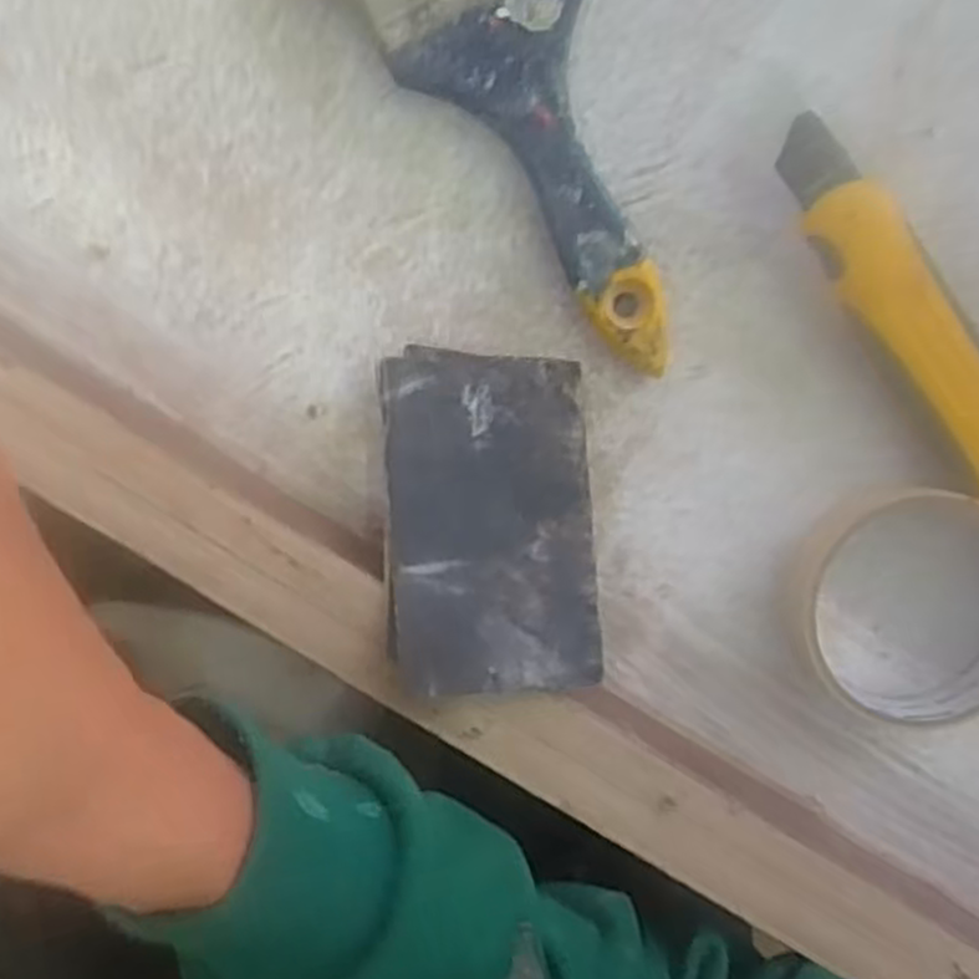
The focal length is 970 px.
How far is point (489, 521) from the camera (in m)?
0.325
